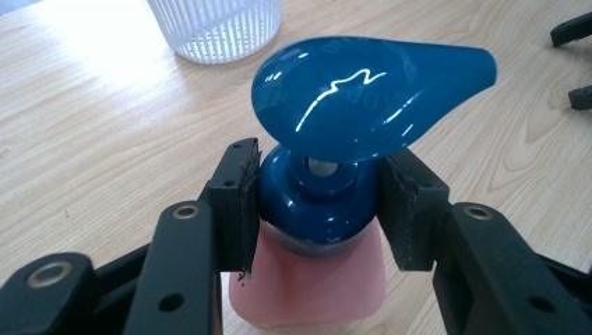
Question: The blue collar at (314,203) or the surface at (426,317), farther from camera?
Answer: The surface at (426,317) is further.

Question: Please give distance of the surface at (395,211) from the blue collar at (314,203). In centimeters, please.
Answer: About 2.4 cm, straight-line.

Question: distance the surface at (423,285) and the surface at (426,317)
In centimeters, please.
Answer: I get 2.0 cm.

Question: I'm trying to figure out if the surface at (423,285) or the surface at (588,204) is closer to the camera. Which?
Answer: The surface at (423,285) sits closer.

